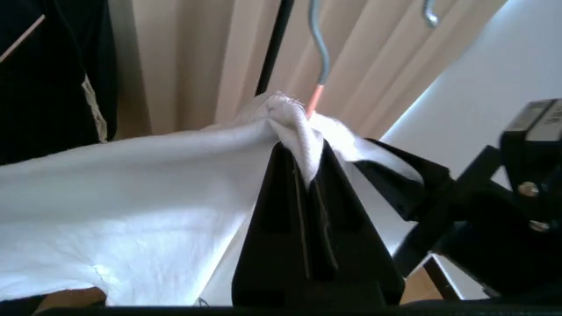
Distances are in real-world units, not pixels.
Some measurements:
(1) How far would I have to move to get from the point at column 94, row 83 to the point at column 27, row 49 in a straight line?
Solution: 112 mm
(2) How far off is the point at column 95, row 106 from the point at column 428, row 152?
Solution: 1044 mm
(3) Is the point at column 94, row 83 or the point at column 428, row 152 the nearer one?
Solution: the point at column 94, row 83
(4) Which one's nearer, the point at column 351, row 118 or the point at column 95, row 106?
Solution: the point at column 95, row 106
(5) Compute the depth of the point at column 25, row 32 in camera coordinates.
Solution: 339 mm
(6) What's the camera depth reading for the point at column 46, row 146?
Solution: 352 mm
